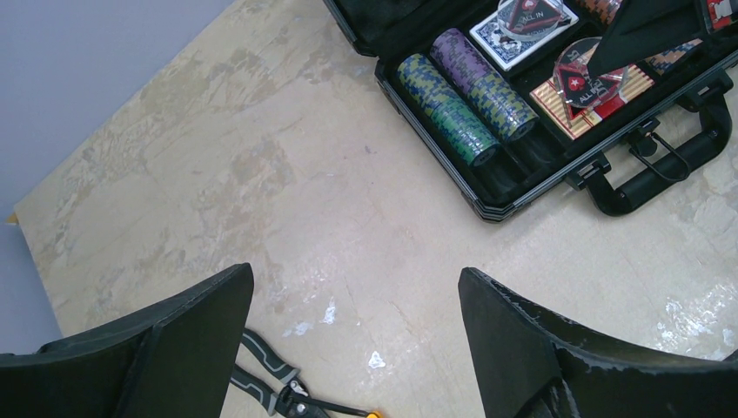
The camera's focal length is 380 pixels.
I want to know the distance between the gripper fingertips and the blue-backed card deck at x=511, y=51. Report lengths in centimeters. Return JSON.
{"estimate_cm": 35.0}
